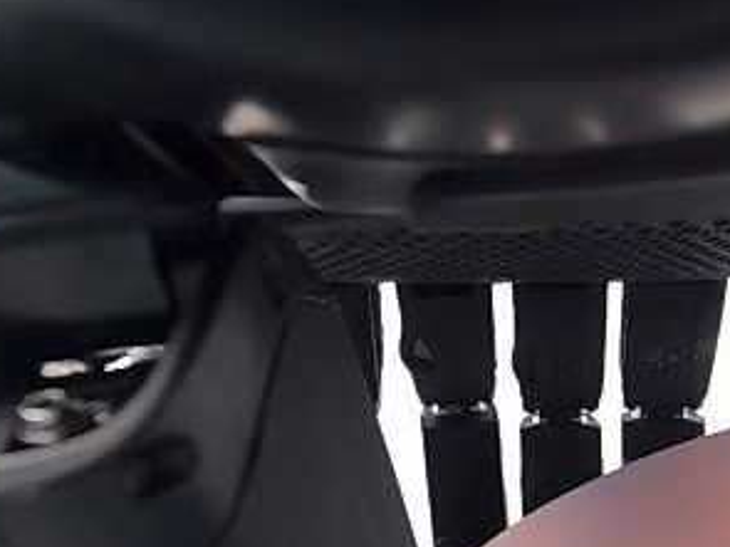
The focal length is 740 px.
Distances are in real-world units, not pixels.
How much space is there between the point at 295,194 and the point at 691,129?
0.032 m

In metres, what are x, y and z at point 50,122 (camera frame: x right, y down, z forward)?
(-0.021, -0.010, 0.059)

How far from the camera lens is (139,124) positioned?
0.059 meters

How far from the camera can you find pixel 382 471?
75mm

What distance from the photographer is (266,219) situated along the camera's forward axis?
6.6 cm

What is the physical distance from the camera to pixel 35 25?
0.054 meters

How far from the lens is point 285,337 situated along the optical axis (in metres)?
0.065

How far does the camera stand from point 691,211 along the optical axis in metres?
0.059

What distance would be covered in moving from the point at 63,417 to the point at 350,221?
0.031m

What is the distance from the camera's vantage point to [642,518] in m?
0.102

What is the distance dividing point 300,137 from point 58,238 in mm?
19

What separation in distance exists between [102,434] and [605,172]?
4.1 cm

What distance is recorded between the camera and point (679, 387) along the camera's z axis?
115 millimetres

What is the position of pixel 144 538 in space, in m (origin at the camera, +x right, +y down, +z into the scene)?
(-0.015, 0.019, 0.055)

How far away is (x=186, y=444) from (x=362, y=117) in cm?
2.6

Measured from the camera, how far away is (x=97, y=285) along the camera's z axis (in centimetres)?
6.0

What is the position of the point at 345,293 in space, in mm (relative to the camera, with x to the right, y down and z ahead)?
(-3, 3, 111)

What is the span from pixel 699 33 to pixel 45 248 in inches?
1.90
